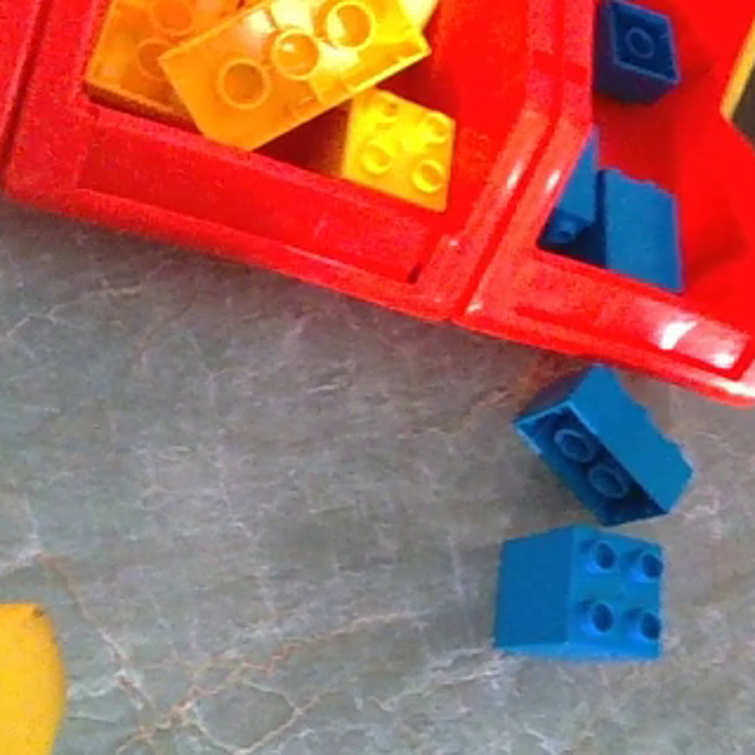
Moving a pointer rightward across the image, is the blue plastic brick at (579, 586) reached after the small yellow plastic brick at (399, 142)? yes
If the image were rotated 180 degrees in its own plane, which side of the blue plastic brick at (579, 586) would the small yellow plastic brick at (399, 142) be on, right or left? right
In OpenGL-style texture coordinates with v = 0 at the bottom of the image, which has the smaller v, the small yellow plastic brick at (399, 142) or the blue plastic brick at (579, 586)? the blue plastic brick
